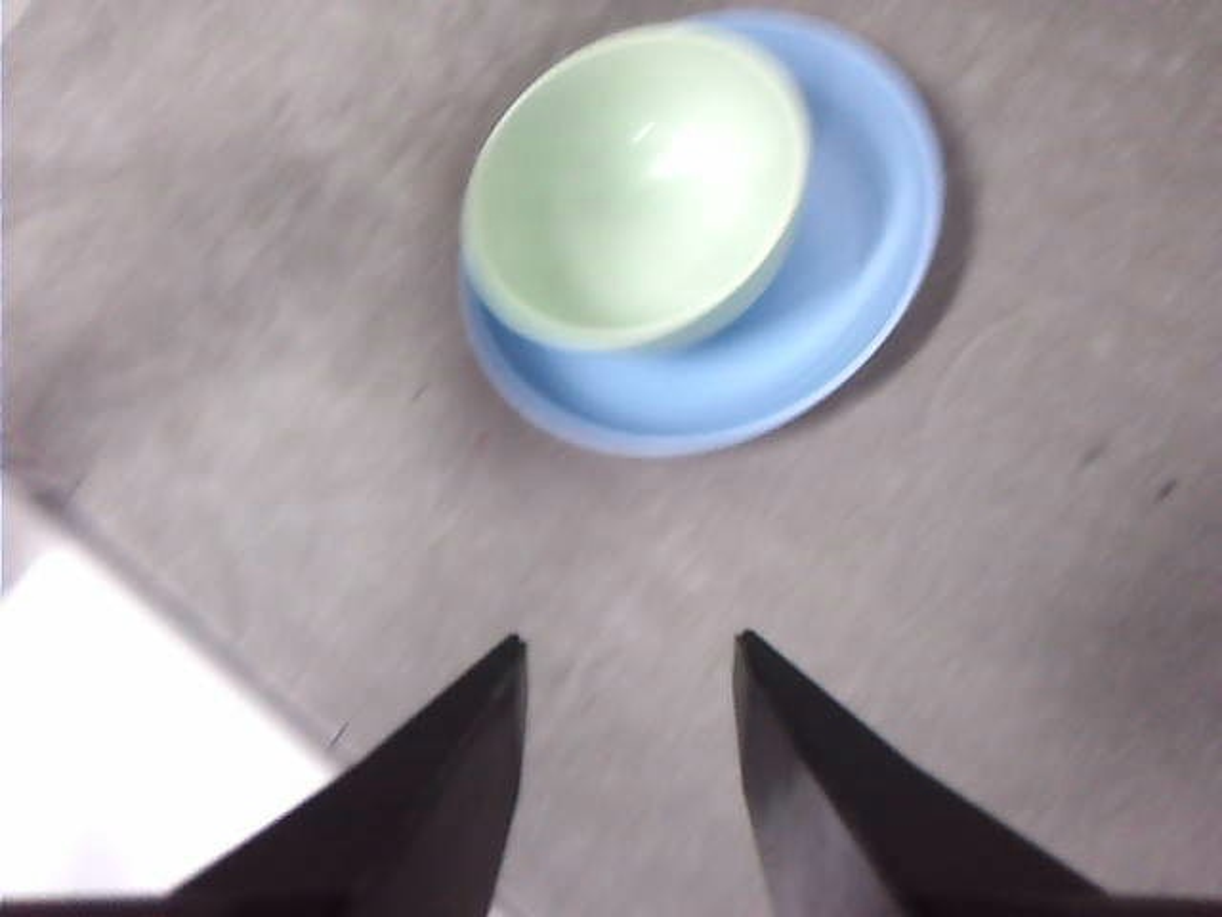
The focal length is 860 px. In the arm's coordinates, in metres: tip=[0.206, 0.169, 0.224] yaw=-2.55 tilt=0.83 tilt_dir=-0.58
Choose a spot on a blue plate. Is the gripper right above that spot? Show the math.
Blue plate: at (715, 392)
Going straight down, the gripper lands at: (854, 745)
Gap right in the picture: about -0.041 m
Gap up in the picture: about 0.136 m
Picture right, in the arm's axes = (cos(yaw), sin(yaw)) = (cos(-2.55), sin(-2.55)) = (-0.830, -0.558)
Picture up, in the arm's axes = (-sin(yaw), cos(yaw)) = (0.558, -0.830)
Move = gap right * picture right + gap up * picture up = -0.041 * (-0.830, -0.558) + 0.136 * (0.558, -0.830) = (0.110, -0.090) m
New position = tip + move = (0.206, 0.169) + (0.110, -0.090) = (0.316, 0.079) m
Length of the move = sqrt(0.110^2 + (-0.090)^2) = 0.142 m
Lined up (within 0.02 m)? 0.142 >= 0.02, so no
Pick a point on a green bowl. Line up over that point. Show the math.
Green bowl: at (634, 190)
Going straight down, the gripper lands at: (854, 745)
Gap right in the picture: about -0.070 m
Gap up in the picture: about 0.234 m
Picture right, in the arm's axes = (cos(yaw), sin(yaw)) = (cos(-2.55), sin(-2.55)) = (-0.830, -0.558)
Picture up, in the arm's axes = (-sin(yaw), cos(yaw)) = (0.558, -0.830)
Move = gap right * picture right + gap up * picture up = -0.070 * (-0.830, -0.558) + 0.234 * (0.558, -0.830) = (0.189, -0.155) m
New position = tip + move = (0.206, 0.169) + (0.189, -0.155) = (0.395, 0.014) m
Length of the move = sqrt(0.189^2 + (-0.155)^2) = 0.244 m
Lined up to begin with (within 0.02 m)? 0.244 >= 0.02, so no
